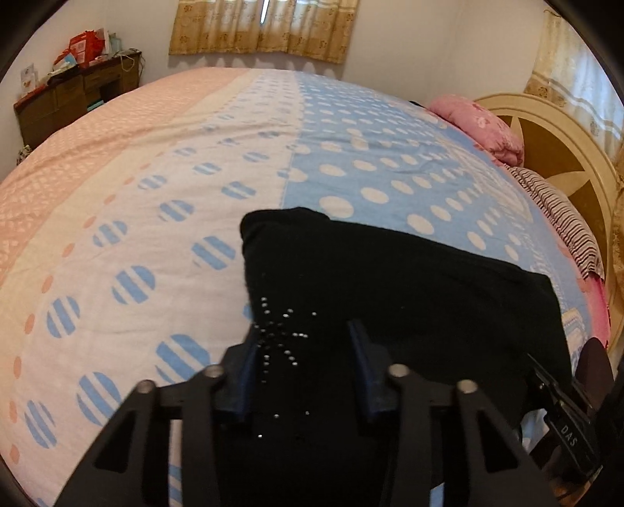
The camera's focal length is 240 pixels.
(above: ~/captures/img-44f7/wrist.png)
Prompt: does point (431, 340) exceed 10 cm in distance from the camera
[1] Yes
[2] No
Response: [1] Yes

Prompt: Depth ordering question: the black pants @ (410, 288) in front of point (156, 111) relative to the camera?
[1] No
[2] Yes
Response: [2] Yes

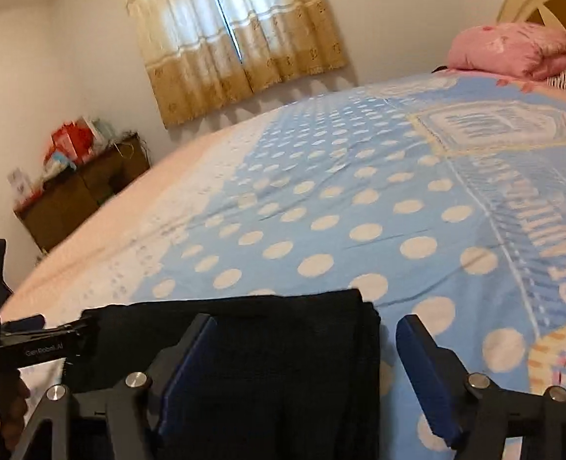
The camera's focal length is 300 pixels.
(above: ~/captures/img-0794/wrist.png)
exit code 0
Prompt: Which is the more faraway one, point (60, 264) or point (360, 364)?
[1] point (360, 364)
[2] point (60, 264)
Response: [2] point (60, 264)

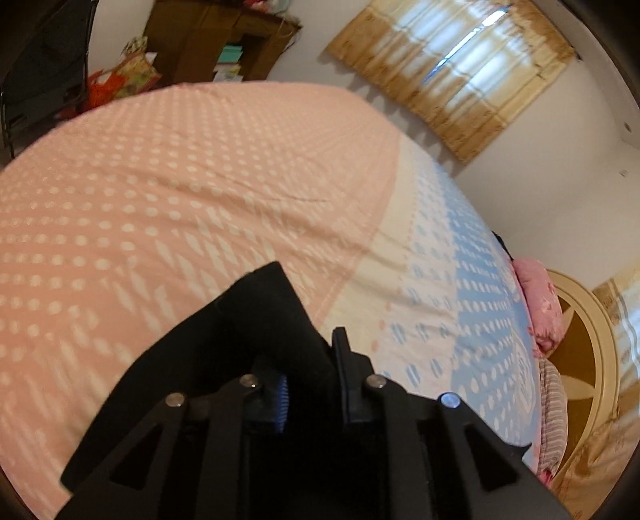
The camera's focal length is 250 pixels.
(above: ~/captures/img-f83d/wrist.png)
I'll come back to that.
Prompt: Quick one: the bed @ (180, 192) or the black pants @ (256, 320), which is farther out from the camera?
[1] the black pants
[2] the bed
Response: [2] the bed

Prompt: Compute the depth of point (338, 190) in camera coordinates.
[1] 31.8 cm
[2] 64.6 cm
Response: [1] 31.8 cm

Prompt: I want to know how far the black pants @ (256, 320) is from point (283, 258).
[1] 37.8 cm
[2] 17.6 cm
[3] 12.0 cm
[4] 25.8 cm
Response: [3] 12.0 cm

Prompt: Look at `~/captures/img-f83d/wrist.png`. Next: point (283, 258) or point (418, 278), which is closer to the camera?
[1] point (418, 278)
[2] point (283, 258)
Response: [2] point (283, 258)

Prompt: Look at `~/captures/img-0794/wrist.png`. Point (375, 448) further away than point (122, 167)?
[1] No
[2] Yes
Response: [1] No

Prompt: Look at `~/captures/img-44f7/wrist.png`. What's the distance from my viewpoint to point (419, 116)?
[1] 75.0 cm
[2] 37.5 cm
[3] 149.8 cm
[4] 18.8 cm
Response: [1] 75.0 cm

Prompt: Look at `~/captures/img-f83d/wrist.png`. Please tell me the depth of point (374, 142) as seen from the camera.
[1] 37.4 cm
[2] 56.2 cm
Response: [2] 56.2 cm

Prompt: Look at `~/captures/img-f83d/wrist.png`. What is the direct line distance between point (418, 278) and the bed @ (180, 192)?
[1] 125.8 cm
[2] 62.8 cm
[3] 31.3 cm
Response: [3] 31.3 cm

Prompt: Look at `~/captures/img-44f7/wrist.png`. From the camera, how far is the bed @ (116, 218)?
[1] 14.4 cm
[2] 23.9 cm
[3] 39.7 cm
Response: [1] 14.4 cm

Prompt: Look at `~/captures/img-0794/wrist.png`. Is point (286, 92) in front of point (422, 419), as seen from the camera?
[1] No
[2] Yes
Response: [1] No

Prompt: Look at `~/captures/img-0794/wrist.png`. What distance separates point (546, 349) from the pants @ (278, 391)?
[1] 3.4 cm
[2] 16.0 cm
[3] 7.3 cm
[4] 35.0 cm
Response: [2] 16.0 cm

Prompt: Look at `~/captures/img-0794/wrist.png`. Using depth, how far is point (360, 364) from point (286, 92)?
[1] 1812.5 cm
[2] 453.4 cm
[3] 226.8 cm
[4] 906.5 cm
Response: [3] 226.8 cm

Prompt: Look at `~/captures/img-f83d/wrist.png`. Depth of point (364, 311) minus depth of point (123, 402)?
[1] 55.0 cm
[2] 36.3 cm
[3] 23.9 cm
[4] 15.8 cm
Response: [4] 15.8 cm

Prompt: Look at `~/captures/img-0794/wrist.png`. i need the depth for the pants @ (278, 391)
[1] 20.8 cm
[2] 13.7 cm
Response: [2] 13.7 cm

